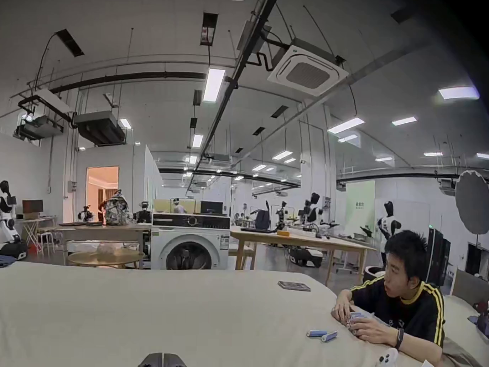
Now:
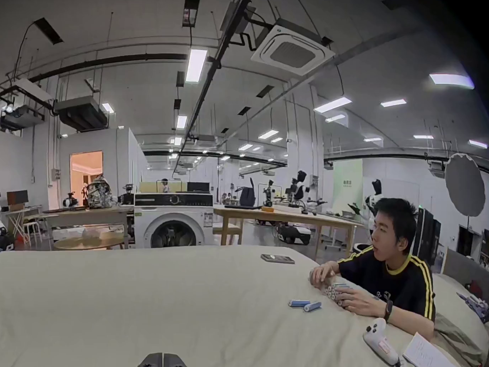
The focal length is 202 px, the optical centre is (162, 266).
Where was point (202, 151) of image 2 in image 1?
[216, 170]
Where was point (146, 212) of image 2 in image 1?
[163, 232]
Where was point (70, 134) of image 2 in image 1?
[88, 148]
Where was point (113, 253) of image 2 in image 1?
[131, 273]
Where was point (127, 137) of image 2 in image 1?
[143, 154]
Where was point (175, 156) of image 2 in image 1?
[189, 174]
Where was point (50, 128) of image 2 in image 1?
[69, 140]
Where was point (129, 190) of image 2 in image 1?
[145, 208]
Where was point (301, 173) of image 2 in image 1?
[314, 195]
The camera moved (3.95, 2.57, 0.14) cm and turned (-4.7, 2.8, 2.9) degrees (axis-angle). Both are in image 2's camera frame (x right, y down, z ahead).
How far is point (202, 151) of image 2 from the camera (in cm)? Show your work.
Match in image 1: (216, 170)
Lens distortion: too large to triangulate
Depth by eye ≈ 738.2 cm
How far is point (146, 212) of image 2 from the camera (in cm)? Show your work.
Match in image 1: (163, 232)
Lens distortion: small
Without the rotation = (163, 232) rotated by (4.7, -2.8, -2.9) degrees = (151, 215)
Disparity in x = 151 − 146 = 5 px, too small to triangulate
Depth by eye ≈ 143.4 cm
